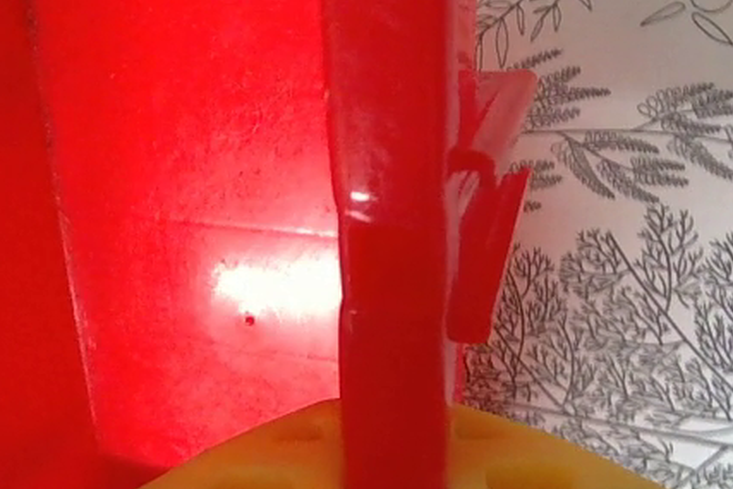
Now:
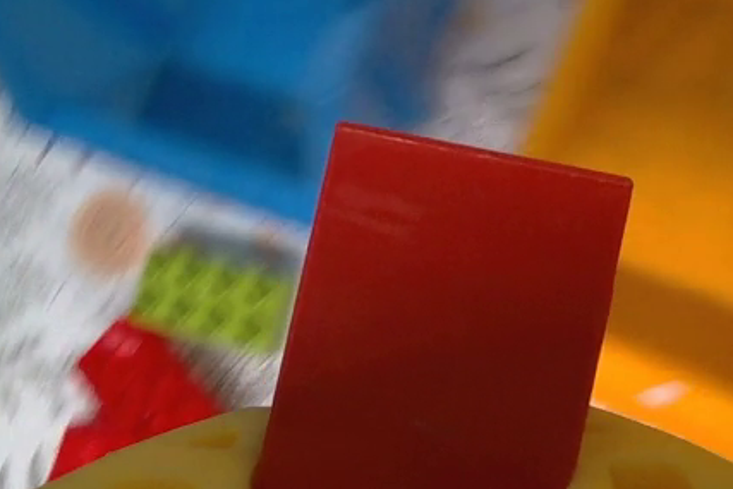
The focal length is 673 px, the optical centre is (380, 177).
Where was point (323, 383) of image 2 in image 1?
moved
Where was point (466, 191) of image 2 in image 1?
moved
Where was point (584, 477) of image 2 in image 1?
on the gripper
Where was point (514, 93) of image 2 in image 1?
out of view
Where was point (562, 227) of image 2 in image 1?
moved
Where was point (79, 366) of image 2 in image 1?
out of view
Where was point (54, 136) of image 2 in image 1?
out of view
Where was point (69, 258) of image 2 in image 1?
out of view
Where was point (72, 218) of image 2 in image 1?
out of view
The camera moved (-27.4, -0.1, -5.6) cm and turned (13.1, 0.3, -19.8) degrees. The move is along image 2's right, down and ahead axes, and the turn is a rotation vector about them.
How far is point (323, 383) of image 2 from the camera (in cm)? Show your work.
Match in image 1: it moved, so can't triangulate
Depth ~ 7.2 cm
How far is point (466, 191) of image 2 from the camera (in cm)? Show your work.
Match in image 1: it moved, so can't triangulate
Depth ~ 7.1 cm
